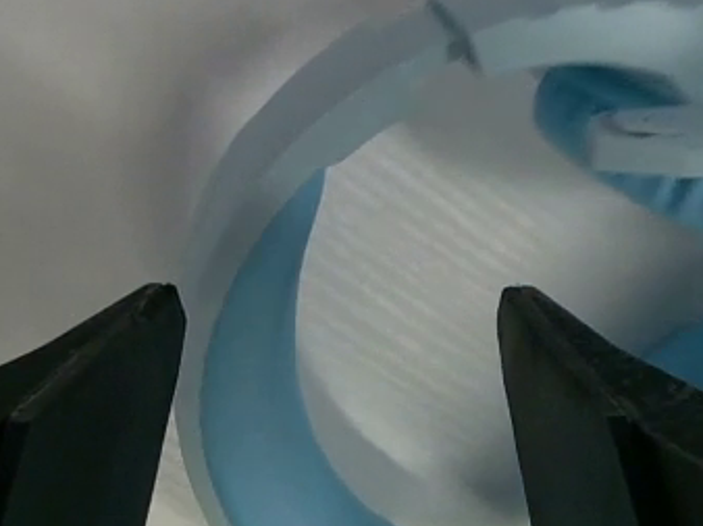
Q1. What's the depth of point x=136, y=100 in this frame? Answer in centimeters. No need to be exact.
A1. Around 21 centimeters.

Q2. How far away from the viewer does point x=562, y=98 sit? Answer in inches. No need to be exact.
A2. Around 7 inches.

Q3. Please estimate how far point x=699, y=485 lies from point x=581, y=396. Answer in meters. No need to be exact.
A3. Around 0.03 meters.

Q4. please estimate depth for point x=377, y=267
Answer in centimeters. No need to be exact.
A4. Around 23 centimeters.

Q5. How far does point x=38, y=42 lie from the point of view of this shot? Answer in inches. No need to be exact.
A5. Around 8 inches.

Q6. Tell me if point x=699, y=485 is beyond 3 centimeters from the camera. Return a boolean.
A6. True

